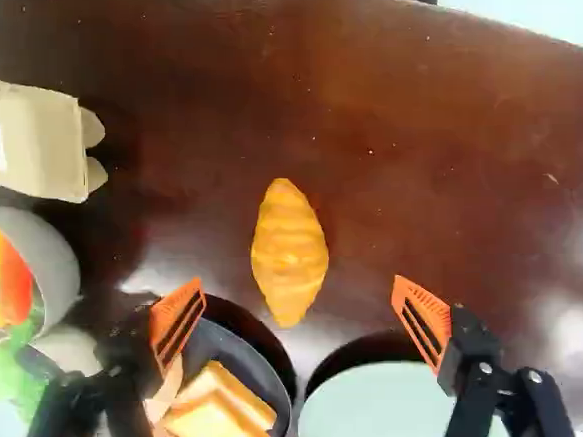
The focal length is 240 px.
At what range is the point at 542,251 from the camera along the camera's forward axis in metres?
0.180

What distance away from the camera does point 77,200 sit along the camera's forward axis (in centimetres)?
23.1

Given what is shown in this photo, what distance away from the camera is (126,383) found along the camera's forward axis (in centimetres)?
9.6

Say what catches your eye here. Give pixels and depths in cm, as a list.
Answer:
- croissant (290, 251): 18.6 cm
- pale green empty plate (384, 414): 24.9 cm
- small cardboard box (30, 140): 19.1 cm
- dark plate (281, 391): 26.7 cm

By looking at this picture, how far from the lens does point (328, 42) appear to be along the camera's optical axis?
0.181 metres

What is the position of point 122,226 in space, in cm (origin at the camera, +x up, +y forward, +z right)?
(-0.9, 27.1, -18.8)

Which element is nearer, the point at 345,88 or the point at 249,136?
the point at 345,88

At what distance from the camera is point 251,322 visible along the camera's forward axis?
266 mm

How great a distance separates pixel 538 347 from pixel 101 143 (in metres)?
0.463

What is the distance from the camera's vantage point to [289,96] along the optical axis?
0.646ft

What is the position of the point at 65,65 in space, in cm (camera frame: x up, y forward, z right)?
(14.6, 23.6, -21.6)

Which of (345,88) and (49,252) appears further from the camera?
(49,252)

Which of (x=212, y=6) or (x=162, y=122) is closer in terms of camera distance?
(x=212, y=6)

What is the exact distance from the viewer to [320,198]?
0.694 feet

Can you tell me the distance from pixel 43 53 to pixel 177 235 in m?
0.217

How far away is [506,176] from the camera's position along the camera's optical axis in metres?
0.174

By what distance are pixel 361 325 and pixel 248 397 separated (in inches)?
6.85

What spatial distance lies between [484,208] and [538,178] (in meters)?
0.040
